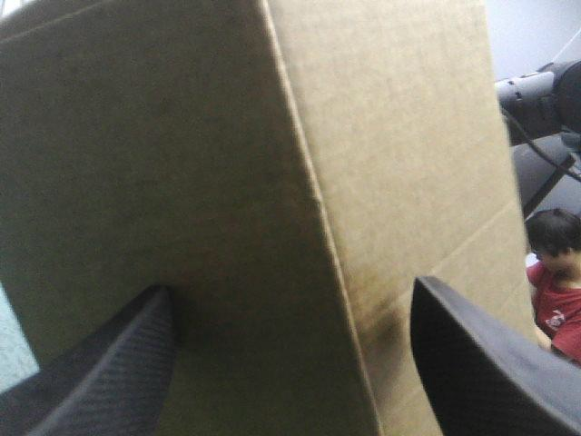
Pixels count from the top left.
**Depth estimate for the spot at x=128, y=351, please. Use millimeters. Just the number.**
90

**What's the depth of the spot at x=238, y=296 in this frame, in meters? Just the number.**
0.113

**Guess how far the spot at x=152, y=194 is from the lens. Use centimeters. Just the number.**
11.3

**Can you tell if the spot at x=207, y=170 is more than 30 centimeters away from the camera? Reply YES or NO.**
NO

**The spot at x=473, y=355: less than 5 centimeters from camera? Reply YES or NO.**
NO

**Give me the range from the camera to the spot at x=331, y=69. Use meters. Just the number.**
0.108

